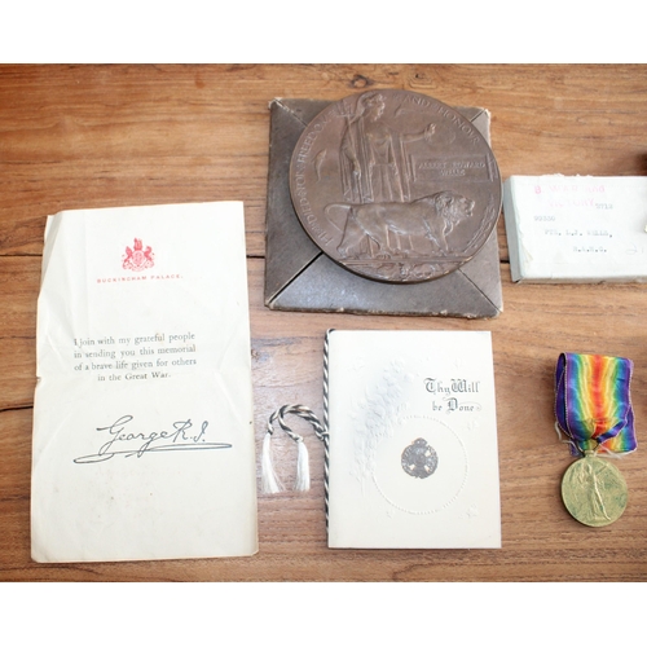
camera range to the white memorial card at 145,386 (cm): 52.1
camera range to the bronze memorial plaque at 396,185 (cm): 53.7
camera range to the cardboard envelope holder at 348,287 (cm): 52.9
